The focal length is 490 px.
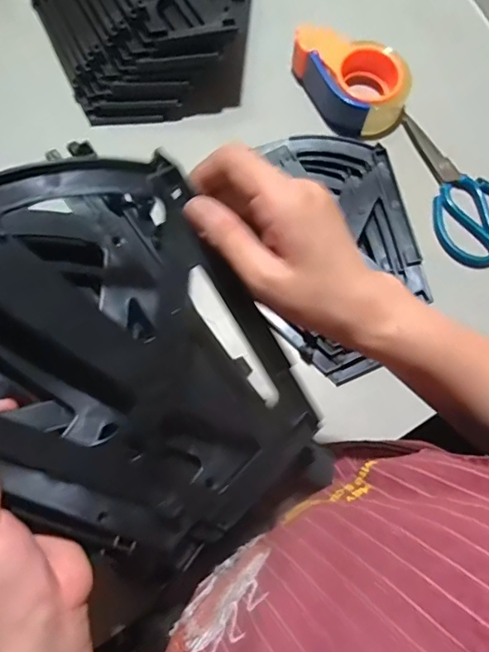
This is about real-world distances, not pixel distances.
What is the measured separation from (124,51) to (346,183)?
0.981ft

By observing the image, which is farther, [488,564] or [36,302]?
[36,302]

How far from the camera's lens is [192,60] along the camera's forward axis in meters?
0.581

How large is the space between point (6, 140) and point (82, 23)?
17.4 centimetres

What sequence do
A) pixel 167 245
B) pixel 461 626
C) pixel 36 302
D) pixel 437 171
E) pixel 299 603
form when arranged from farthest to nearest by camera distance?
1. pixel 437 171
2. pixel 167 245
3. pixel 36 302
4. pixel 299 603
5. pixel 461 626

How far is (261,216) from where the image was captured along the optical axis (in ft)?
0.887

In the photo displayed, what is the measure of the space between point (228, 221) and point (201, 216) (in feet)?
0.057

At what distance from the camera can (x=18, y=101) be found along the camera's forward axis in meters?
0.668

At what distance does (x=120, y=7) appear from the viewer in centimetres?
59.0

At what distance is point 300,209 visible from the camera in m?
0.263

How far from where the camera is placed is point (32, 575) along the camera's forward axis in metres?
0.265

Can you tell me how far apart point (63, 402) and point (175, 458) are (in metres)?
0.080

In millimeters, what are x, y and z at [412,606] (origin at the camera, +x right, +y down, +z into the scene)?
(67, 111, 188)

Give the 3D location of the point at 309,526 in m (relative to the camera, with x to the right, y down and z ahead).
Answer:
(0.037, 0.113, 0.270)

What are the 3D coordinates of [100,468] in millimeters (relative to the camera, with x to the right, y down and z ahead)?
(-87, 87, 298)

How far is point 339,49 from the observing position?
59.9 centimetres

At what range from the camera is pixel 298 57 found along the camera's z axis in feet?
2.047

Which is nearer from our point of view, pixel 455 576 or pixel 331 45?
pixel 455 576

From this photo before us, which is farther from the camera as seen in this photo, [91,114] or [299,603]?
[91,114]

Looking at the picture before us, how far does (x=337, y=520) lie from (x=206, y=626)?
101 millimetres

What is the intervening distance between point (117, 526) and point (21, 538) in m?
0.052

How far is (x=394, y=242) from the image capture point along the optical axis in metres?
0.539

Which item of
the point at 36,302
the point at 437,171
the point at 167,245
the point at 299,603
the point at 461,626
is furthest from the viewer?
the point at 437,171
